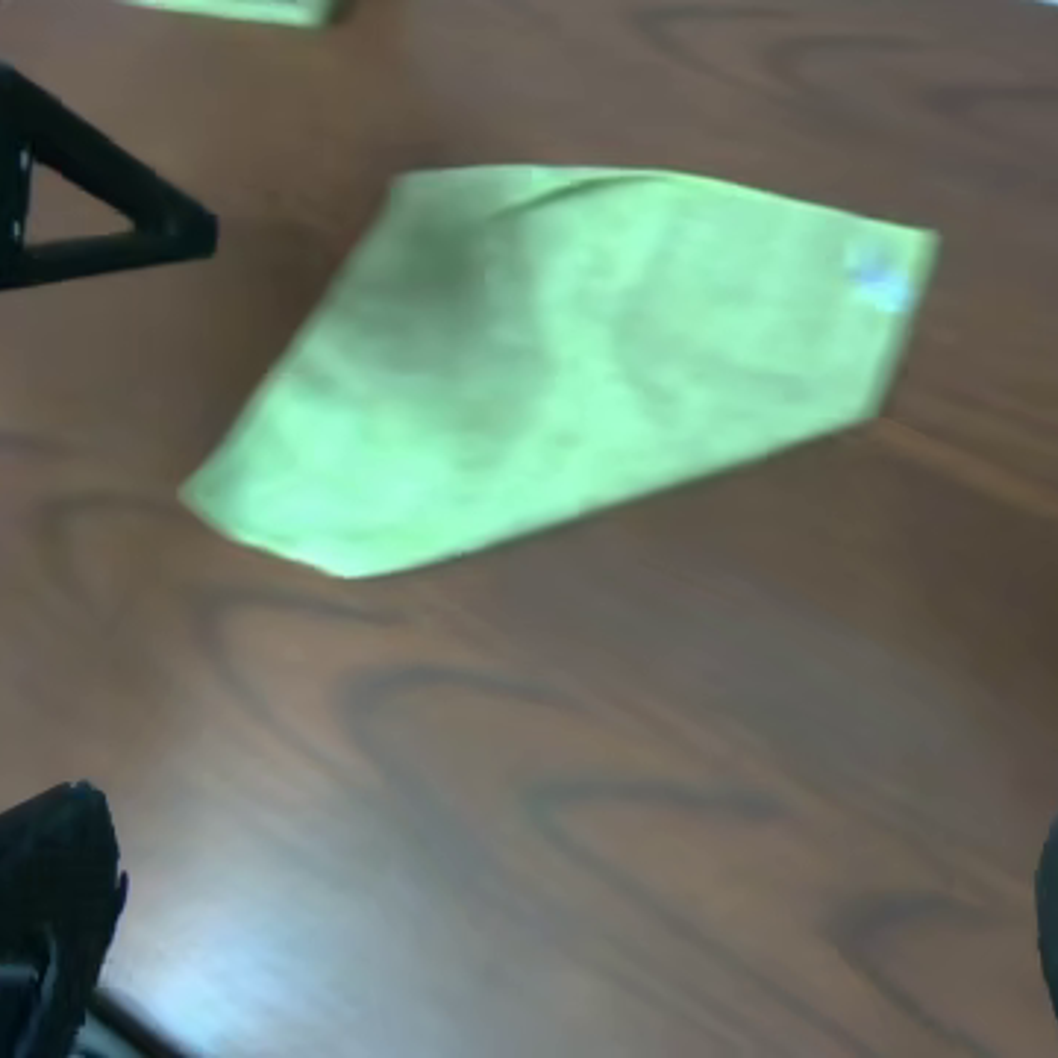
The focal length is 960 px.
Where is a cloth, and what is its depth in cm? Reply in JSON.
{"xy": [589, 333], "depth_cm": 52.0}
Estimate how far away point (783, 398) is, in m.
0.490
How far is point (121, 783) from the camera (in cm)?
44.6
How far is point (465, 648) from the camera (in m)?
0.455
